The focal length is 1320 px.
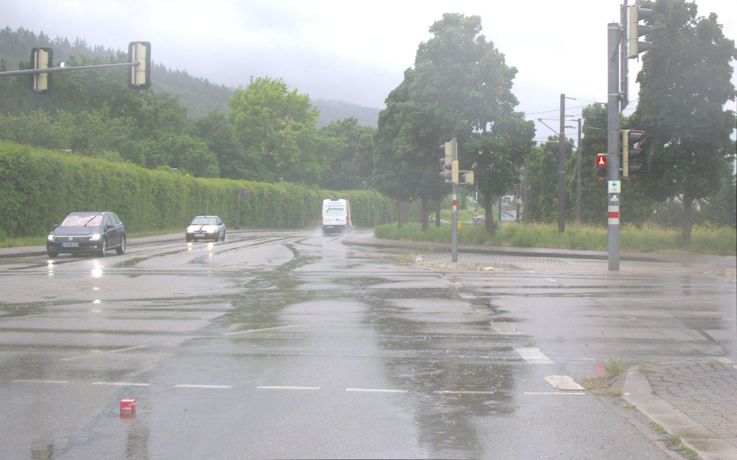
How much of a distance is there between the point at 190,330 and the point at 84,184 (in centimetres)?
4678

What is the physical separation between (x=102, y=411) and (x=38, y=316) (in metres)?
8.07

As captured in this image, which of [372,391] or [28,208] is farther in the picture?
[28,208]

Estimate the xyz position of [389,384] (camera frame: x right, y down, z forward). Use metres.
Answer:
(0.20, 1.34, 11.18)

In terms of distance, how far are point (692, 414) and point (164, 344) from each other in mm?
6631

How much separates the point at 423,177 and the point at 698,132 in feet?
67.4

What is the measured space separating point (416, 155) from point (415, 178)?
30.5 ft

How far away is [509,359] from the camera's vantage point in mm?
12875

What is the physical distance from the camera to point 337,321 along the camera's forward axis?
16.9 m

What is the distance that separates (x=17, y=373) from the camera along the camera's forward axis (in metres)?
11.7

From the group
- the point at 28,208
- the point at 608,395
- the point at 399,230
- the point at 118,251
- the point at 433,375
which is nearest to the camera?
the point at 608,395

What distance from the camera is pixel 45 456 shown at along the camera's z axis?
310 inches

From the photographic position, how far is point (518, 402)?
33.0 ft

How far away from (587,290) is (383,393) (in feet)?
45.7

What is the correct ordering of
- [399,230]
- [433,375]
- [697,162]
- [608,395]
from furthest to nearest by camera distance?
1. [399,230]
2. [697,162]
3. [433,375]
4. [608,395]

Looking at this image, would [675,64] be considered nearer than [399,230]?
Yes

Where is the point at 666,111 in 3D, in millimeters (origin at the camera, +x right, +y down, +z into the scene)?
(10600, -3987, 46470)

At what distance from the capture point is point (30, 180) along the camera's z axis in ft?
177

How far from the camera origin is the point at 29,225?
2150 inches

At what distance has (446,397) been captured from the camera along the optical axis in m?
10.4

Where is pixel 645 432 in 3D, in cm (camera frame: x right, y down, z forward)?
(187, 138, 879)

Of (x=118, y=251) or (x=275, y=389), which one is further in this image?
(x=118, y=251)

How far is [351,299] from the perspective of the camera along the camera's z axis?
2006 centimetres
